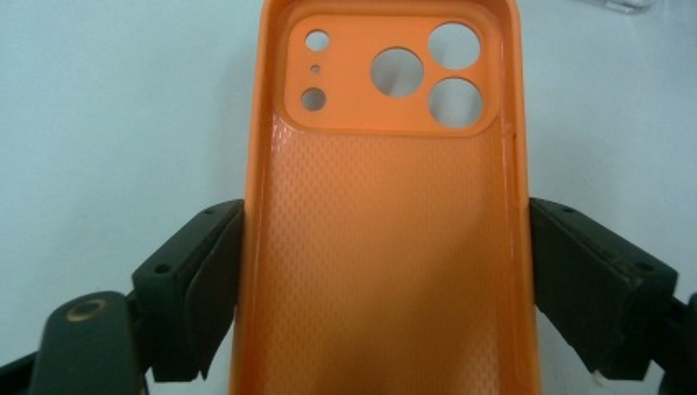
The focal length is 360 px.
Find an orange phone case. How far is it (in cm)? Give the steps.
Location: (385, 308)
Opposite edges: (247, 197), (526, 197)
Apparent size = 526 − 247 = 279 px
Physical size ≈ 6.8 cm
Depth = focal length × physical size ÷ apparent size = 360 × 6.8 ÷ 279 = 8.8 cm
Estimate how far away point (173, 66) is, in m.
0.144
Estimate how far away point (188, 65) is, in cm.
14.4
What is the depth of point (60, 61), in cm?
14.6
